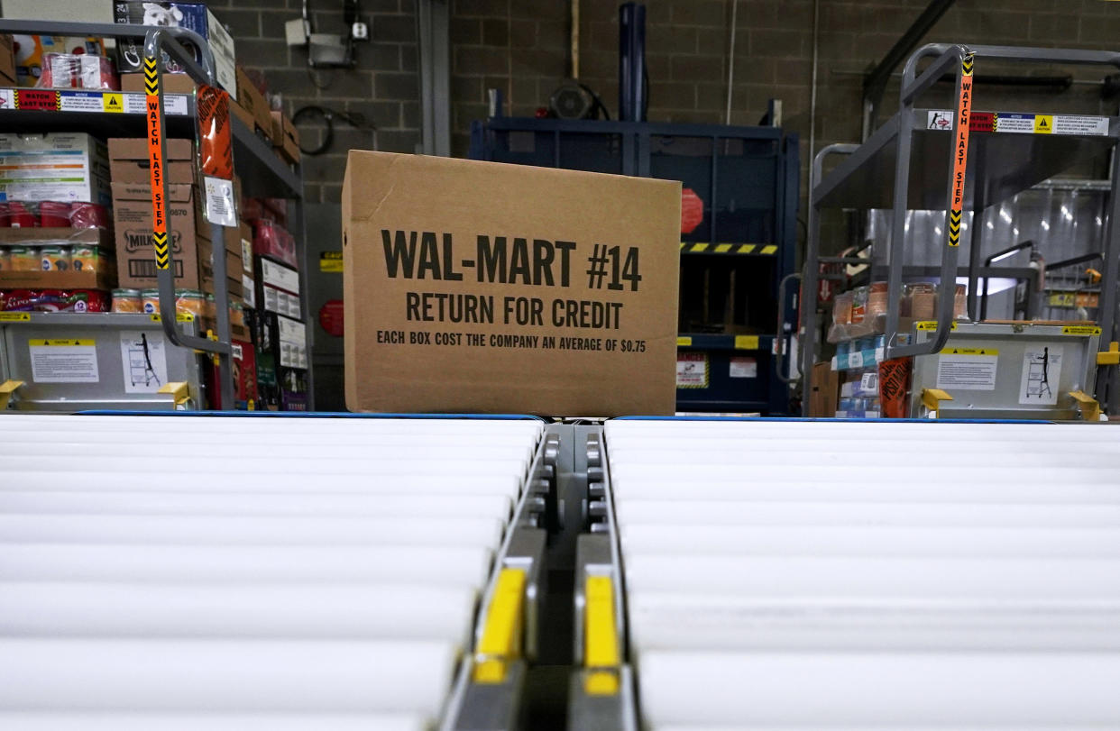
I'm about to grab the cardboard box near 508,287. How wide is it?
20.1 inches
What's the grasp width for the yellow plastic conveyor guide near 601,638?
0.8 inches
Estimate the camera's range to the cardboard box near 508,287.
36.5 inches
